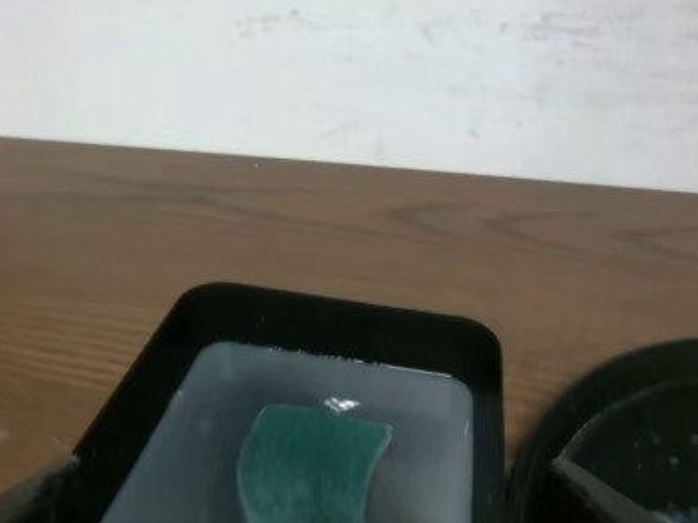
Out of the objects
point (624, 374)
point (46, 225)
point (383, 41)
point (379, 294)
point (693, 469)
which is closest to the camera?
point (693, 469)

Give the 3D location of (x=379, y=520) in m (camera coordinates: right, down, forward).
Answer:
(0.014, 0.122, 0.276)

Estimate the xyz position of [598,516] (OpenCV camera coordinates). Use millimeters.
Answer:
(32, 33, 77)

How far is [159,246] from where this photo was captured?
0.48 metres

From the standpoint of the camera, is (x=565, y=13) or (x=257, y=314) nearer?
(x=257, y=314)

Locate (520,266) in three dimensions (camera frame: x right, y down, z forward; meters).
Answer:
(0.132, 0.005, 0.468)

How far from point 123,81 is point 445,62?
0.32 metres

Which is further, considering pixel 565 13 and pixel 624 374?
pixel 565 13

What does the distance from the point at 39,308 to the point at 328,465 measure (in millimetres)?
258

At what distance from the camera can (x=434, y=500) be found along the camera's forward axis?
0.29m

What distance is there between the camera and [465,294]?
17.20 inches

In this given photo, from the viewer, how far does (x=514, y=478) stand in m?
0.29

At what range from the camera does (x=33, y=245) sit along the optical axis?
47.2 cm

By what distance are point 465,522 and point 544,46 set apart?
42.4 cm

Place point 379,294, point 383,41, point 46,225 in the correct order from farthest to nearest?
point 383,41, point 46,225, point 379,294

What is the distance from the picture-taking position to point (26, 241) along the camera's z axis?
477mm

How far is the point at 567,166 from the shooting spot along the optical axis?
594mm

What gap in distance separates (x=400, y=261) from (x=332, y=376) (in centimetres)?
14.2

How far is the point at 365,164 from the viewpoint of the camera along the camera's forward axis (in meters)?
0.62

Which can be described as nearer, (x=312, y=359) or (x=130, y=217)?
(x=312, y=359)

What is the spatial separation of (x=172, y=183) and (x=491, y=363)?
1.220 feet

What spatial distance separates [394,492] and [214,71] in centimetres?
44.5

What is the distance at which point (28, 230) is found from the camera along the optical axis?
19.35 inches
